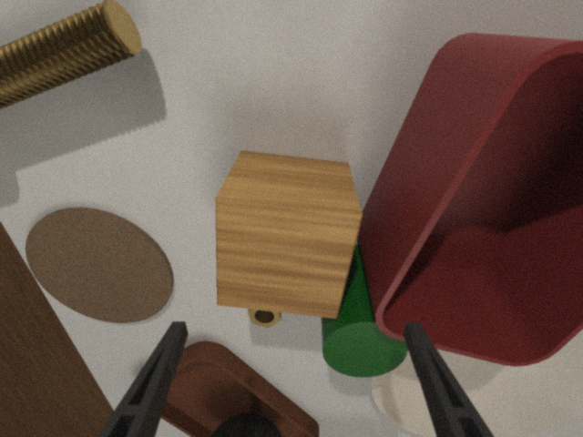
Query: Could you tell me how far apart the bolt at <66, 51> and the plate at <493, 392> really are? (in inches) Digits only.
Result: 13.0
Query: farther from camera: the bin at <501, 211> or the plate at <493, 392>?
Result: plate
Query: the depth at the bolt at <66, 51>? (in inches) Digits only.
Result: 4.9
Query: Distance from camera to the cylinder at <359, 331>: does it exceed 2 in? Reply YES or NO.
Result: YES
Query: Tell me how far it is between point <262, 71> and the bin at <501, 211>. (in inches) Digits only.
Result: 5.5
Query: camera to the nut at <264, 318> distance pls
(in inches) Digits only.
Result: 8.7
Query: Find the depth of the tray at <224, 397>. (in inches) Digits only.
Result: 10.8
Query: Give me the depth of the coaster at <99, 265>. (in inches) Digits only.
Result: 8.2
